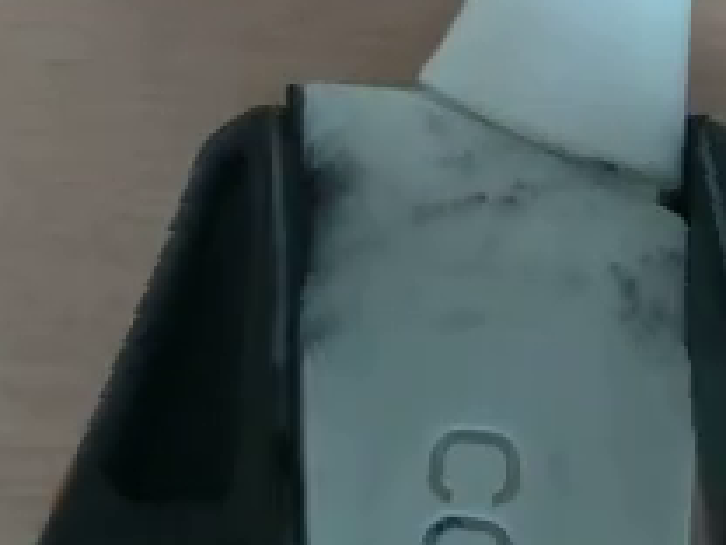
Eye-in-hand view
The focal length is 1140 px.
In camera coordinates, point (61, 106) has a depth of 15.0 cm.
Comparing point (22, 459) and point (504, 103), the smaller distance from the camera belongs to point (504, 103).
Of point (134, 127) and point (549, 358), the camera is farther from point (134, 127).
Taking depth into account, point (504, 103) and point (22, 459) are 7.7 cm apart.
